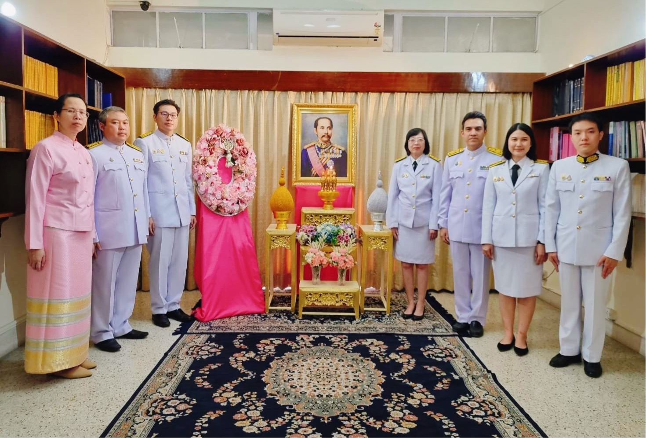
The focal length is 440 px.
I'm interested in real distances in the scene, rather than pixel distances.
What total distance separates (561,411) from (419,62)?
3605 mm

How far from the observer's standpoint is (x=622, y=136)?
10.2ft

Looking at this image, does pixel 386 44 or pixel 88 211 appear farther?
pixel 386 44

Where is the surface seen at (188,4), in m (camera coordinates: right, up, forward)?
(-1.41, 2.25, 4.66)

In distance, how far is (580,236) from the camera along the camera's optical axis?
2.82 metres

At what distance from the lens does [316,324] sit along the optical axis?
12.4 ft

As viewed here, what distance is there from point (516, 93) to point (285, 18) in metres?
2.56

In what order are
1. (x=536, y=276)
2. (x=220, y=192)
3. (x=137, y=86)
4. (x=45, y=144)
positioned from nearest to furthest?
(x=45, y=144) → (x=536, y=276) → (x=220, y=192) → (x=137, y=86)

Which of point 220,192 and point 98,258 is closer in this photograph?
point 98,258

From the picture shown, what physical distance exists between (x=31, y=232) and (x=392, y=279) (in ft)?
9.43

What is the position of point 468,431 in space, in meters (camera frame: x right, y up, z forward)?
(0.72, -1.05, 2.19)

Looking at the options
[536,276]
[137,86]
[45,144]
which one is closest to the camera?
[45,144]

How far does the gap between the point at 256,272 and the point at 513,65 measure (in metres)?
3.48

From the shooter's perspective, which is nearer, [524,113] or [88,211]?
[88,211]

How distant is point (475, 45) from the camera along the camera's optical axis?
4.82 meters

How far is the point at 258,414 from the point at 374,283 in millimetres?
2764

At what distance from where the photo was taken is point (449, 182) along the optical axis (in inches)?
146

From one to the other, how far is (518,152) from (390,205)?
1.24 m

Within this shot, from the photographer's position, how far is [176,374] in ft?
9.11

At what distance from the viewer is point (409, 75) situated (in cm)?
466

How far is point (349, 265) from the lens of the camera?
394 cm

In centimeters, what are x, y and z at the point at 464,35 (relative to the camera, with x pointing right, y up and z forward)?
(154, 199, 481)

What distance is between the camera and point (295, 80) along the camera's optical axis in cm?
463
